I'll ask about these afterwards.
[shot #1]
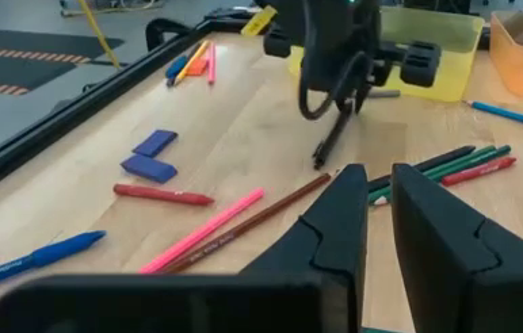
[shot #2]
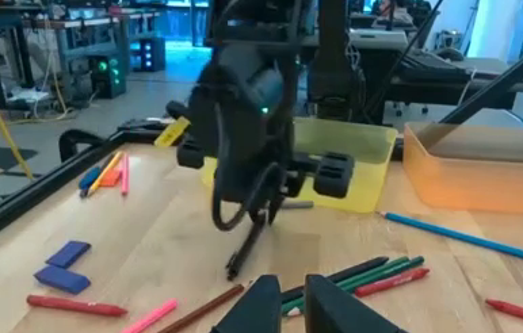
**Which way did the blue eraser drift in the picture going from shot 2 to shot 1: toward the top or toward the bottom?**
toward the top

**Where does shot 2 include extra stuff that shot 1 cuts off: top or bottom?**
top

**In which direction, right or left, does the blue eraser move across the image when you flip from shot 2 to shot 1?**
right

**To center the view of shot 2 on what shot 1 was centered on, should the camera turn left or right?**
left

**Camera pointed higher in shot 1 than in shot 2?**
no

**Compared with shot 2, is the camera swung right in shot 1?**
no

